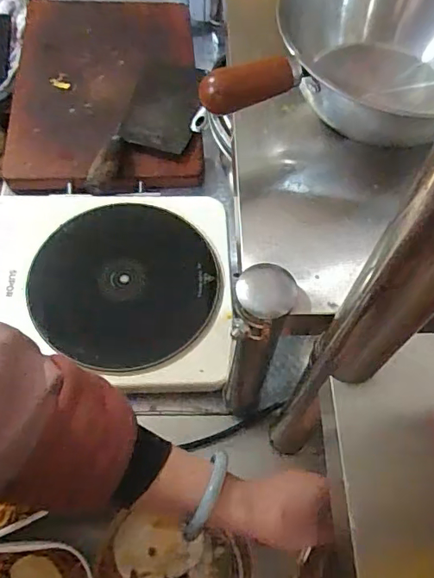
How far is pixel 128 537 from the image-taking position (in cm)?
45.9

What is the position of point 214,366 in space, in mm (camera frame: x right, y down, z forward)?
(-2, 83, 545)

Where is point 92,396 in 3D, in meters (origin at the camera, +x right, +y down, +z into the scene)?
(-0.086, 0.075, 0.355)

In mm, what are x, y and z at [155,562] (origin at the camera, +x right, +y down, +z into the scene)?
(-53, 240, 451)

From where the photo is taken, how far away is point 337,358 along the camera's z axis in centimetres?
28.8

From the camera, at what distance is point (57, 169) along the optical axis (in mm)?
686

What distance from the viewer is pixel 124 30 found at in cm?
81.7

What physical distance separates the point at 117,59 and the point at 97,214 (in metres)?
0.320

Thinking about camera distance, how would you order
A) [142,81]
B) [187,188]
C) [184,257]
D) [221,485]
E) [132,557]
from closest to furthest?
[221,485] < [132,557] < [184,257] < [187,188] < [142,81]

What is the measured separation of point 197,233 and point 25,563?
1.223 feet

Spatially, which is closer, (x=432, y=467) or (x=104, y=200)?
(x=432, y=467)

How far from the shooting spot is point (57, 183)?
678 mm

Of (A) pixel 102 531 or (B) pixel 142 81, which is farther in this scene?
(B) pixel 142 81

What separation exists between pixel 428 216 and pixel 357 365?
129 millimetres

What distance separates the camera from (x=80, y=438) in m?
0.334

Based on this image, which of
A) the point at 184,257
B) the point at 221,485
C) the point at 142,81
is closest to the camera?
the point at 221,485

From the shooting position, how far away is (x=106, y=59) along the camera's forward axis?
786mm

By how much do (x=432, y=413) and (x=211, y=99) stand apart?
0.343 m

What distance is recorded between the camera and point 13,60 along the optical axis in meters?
1.302

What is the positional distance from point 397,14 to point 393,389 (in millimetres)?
332

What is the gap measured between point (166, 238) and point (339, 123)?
0.943 feet

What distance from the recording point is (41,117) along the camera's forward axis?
71.7 centimetres
